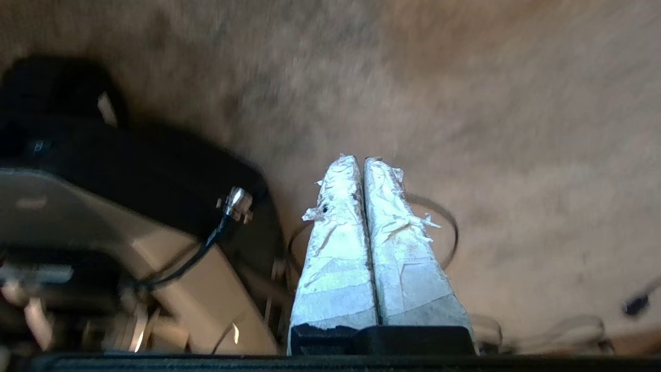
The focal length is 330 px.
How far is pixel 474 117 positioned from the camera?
1.562 feet

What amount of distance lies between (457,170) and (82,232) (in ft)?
1.613

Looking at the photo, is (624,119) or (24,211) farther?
(624,119)

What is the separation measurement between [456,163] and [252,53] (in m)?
0.342

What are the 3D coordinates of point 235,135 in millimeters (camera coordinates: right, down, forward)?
(-148, -79, 500)

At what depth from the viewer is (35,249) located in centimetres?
30.5

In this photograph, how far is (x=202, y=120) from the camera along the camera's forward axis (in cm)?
48.5

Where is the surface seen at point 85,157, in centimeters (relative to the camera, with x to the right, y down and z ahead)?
(-19.8, -2.4, 26.2)

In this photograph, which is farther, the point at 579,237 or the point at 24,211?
the point at 579,237

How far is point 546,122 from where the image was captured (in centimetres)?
48.3

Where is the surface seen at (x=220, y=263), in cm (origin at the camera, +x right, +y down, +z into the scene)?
(-11.8, 7.9, 34.4)

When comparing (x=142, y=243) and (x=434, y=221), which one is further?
(x=434, y=221)

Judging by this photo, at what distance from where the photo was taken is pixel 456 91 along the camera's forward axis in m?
0.451

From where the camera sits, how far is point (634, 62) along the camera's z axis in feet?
1.414

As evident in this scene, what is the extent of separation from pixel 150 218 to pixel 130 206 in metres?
0.018

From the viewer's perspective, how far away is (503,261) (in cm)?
72.5

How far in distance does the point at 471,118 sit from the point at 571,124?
154 millimetres

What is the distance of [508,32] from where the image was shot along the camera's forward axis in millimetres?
402

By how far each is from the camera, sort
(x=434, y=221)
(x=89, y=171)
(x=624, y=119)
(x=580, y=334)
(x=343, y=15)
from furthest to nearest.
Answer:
(x=580, y=334), (x=434, y=221), (x=624, y=119), (x=343, y=15), (x=89, y=171)

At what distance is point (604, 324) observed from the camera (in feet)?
3.112

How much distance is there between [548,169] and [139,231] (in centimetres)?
58.4

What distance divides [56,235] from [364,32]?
38.1 cm

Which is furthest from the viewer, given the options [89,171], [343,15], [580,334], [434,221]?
[580,334]
